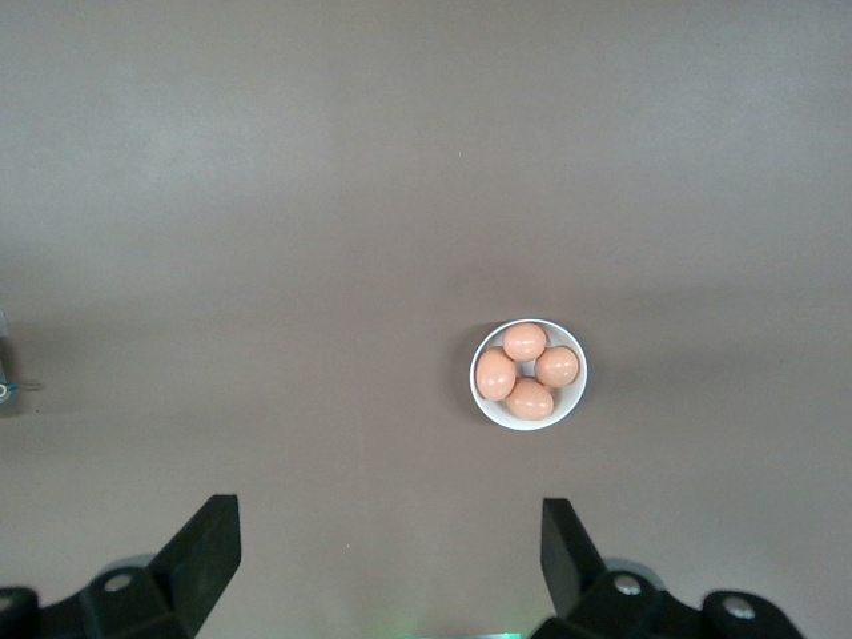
To grasp the egg at (x=495, y=369), what opening width is needed (cm)? Round it. 4 centimeters.
How far off is the egg at (x=495, y=369) from whoever took this picture (cm)? Round it. 52 centimeters.
